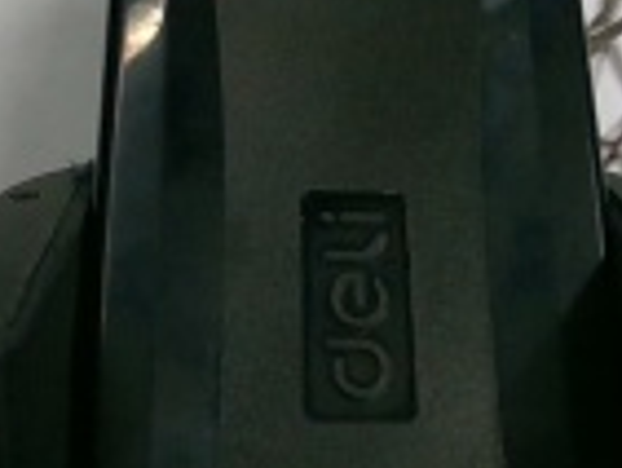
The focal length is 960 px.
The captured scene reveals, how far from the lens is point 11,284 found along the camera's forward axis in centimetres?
7.0

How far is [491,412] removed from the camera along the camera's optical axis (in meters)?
0.076

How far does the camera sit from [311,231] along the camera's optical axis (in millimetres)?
79

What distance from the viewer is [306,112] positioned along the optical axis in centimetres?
8.2

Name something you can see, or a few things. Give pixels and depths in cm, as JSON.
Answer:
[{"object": "black eraser", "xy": [341, 200], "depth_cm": 8.0}]

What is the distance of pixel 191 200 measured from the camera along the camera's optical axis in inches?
3.11

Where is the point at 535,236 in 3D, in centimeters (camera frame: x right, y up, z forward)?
(1.8, 0.0, 8.1)

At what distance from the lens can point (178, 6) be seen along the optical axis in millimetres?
84

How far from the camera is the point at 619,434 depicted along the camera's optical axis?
7.7 cm

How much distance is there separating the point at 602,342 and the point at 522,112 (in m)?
0.020

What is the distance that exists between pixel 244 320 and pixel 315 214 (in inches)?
0.42

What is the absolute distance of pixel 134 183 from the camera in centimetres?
7.9

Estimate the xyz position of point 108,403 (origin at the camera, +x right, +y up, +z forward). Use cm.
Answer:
(-1.6, -1.3, 7.4)
